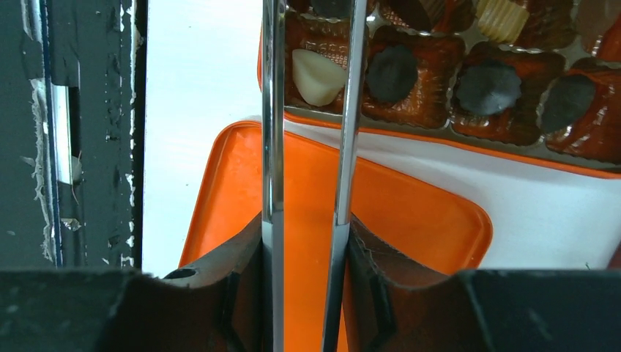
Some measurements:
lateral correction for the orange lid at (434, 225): 8 cm right.
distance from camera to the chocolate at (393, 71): 17 cm.
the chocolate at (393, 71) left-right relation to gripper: Right.
